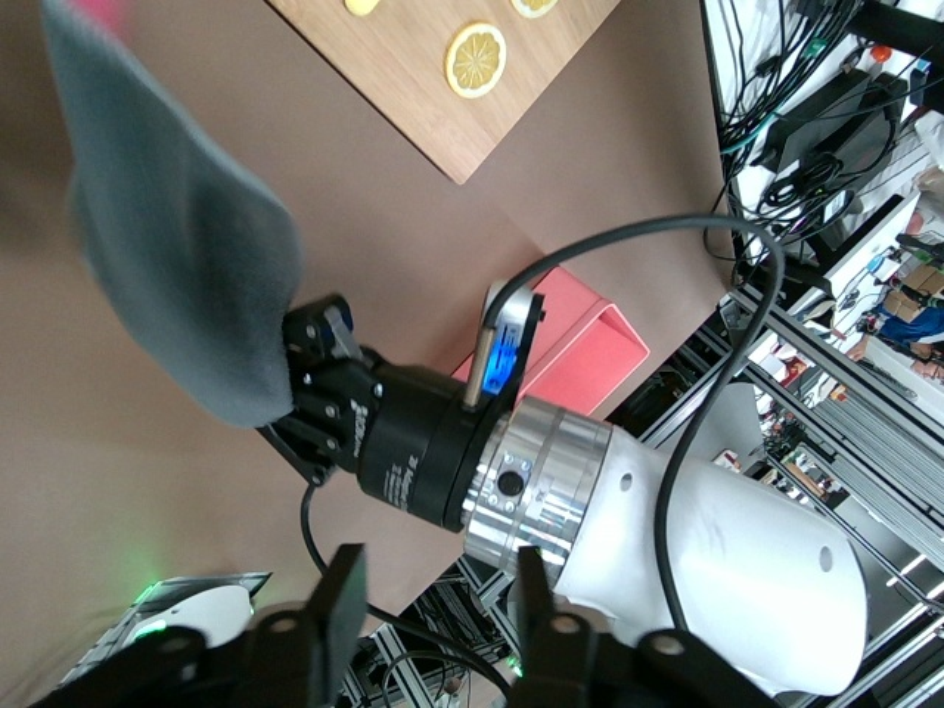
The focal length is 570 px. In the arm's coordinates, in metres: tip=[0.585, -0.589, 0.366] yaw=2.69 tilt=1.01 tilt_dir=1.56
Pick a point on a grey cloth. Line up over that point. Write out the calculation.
Grey cloth: pixel (192, 244)
Going straight down, the gripper lands at: (217, 228)
Gap right in the image ≈ -0.012 m
Gap up in the image ≈ -0.007 m
Image right, in the arm's axes = (cos(yaw), sin(yaw)) = (cos(2.69), sin(2.69)) = (-0.900, 0.436)
Image up, in the arm's axes = (-sin(yaw), cos(yaw)) = (-0.436, -0.900)
Move = gap right · image right + gap up · image up = -0.012 · (-0.900, 0.436) + (-0.007) · (-0.436, -0.900) = (0.014, 0.001) m
Goal = tip + move = (0.585, -0.589) + (0.014, 0.001) = (0.599, -0.588) m
Distance to move = √(0.014² + 0.001²) = 0.014 m
Lined up to begin with (within 0.02 m)? 0.014 < 0.02, so yes
